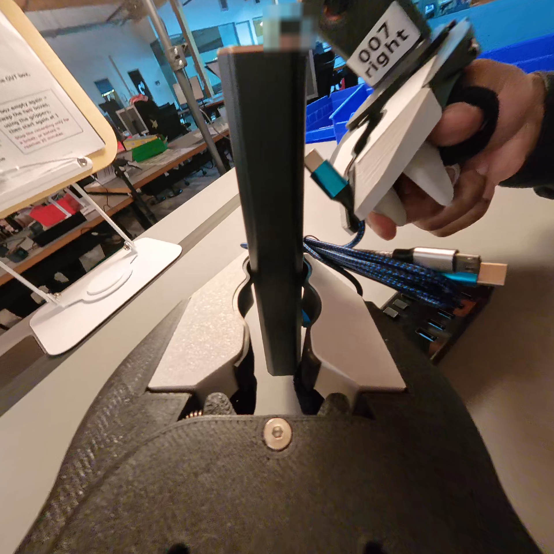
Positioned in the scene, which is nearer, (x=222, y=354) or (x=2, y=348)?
(x=222, y=354)

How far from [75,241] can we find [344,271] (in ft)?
5.476

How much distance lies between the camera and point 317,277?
0.352 feet

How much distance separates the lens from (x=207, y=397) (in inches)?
2.52

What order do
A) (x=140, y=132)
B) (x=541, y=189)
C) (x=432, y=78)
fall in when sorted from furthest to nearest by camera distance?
(x=140, y=132), (x=541, y=189), (x=432, y=78)

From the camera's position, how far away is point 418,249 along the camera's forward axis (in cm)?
11.1

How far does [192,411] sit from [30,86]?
48.6 centimetres

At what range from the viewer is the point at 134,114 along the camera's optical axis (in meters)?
3.001

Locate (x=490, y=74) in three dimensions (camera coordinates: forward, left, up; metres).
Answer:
(0.141, -0.130, 0.123)

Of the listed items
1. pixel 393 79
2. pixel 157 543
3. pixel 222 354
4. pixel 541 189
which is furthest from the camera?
pixel 541 189

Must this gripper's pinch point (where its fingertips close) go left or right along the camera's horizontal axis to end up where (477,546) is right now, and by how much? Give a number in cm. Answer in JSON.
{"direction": "right", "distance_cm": 3.2}

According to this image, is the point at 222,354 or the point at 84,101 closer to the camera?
the point at 222,354

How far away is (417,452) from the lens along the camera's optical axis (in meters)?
0.048

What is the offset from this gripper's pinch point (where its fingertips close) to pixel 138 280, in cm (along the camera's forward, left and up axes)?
(21.5, 21.9, -2.1)

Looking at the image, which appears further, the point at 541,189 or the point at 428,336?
the point at 541,189

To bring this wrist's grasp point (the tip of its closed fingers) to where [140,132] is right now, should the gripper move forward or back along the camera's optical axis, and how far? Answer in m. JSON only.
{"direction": "forward", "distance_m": 2.962}

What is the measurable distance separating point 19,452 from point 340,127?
1.778 feet

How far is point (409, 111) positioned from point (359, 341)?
4.08 inches

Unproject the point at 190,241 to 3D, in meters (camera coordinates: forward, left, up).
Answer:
(0.424, 0.158, 0.065)

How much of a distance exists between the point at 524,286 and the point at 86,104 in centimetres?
59.3

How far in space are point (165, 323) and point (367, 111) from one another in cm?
18.2

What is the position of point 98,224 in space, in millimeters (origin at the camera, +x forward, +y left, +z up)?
(1356, 1040, 307)

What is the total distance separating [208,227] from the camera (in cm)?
44.2

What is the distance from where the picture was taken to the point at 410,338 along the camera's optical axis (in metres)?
0.168

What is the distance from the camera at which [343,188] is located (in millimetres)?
105

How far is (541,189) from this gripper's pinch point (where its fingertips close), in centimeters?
24.8

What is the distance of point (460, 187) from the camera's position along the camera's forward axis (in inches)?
6.37
